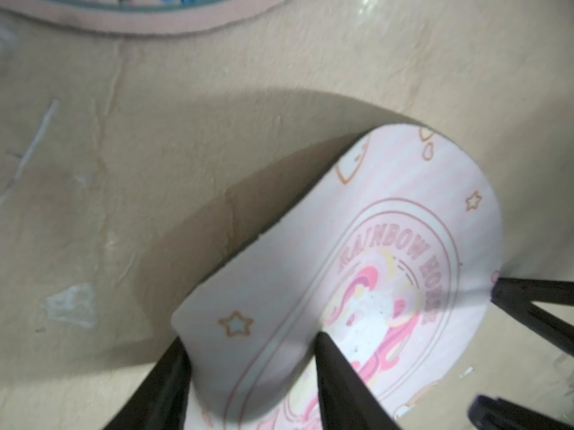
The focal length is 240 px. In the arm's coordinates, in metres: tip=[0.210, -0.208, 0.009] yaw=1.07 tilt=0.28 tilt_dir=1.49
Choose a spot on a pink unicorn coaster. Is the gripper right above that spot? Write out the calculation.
Pink unicorn coaster: pixel (376, 264)
Spot straight below the gripper: (264, 346)
Offset right in the image ≈ 0.044 m
Offset up in the image ≈ 0.030 m
Image right, in the arm's axes = (cos(yaw), sin(yaw)) = (cos(1.07), sin(1.07)) = (0.480, 0.877)
Image up, in the arm's axes = (-sin(yaw), cos(yaw)) = (-0.877, 0.480)
Move = offset right * image right + offset up * image up = 0.044 * (0.480, 0.877) + 0.030 * (-0.877, 0.480) = (-0.005, 0.053) m
New position = tip + move = (0.210, -0.208) + (-0.005, 0.053) = (0.205, -0.155) m
Length of the move = sqrt((-0.005)^2 + 0.053^2) = 0.053 m
Lined up (within 0.02 m)? 0.053 >= 0.02, so no
